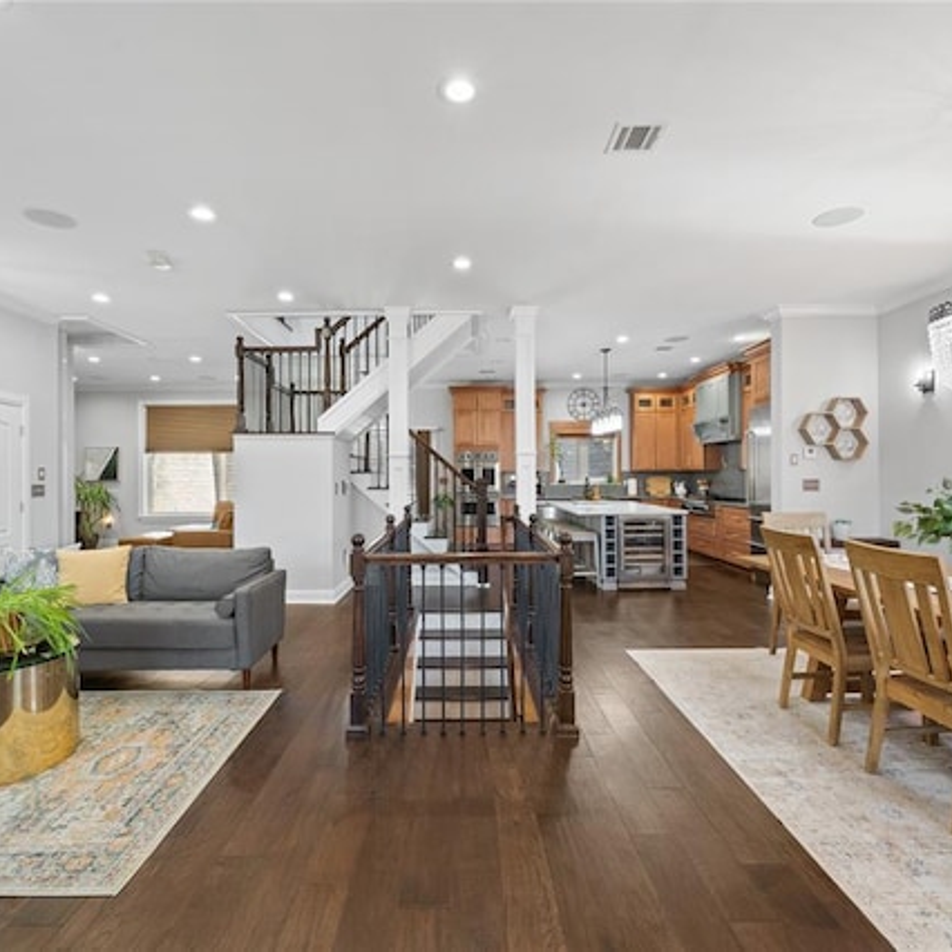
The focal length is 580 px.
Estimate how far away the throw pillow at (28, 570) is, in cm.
384.6
